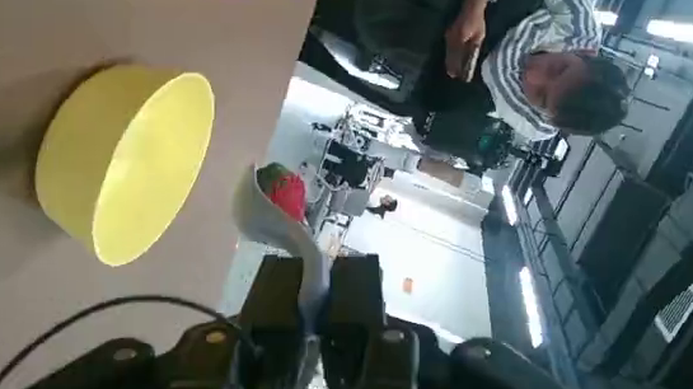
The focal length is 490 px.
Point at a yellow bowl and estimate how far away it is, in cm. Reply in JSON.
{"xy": [140, 179], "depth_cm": 32.2}
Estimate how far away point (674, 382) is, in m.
4.141
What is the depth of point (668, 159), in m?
5.079
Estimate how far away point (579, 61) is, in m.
1.074
